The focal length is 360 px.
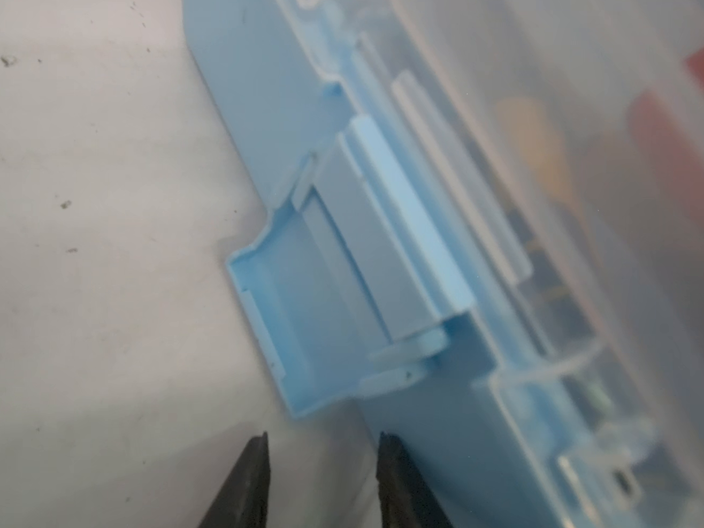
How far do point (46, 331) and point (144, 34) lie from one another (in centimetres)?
10.5

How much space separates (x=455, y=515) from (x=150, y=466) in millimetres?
74

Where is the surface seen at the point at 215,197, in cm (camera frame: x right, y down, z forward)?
(-4.7, -2.1, 11.8)

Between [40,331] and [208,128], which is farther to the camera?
[208,128]

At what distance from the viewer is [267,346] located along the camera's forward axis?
10.1cm

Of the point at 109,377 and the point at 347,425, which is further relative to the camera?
the point at 347,425

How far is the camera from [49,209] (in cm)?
9.6

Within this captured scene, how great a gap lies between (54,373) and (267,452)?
5.8 centimetres

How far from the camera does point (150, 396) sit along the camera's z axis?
93mm

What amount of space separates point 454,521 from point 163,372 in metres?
0.079

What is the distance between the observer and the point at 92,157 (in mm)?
105

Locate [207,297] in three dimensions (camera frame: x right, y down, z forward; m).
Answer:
(-0.044, 0.009, 0.107)

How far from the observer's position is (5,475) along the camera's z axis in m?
0.077

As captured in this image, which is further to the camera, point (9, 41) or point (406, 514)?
point (9, 41)

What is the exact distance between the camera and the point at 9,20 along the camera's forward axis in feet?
0.356

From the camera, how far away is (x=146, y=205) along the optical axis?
0.108m

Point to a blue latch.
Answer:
(316, 298)

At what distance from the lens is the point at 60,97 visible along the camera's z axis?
0.352 ft
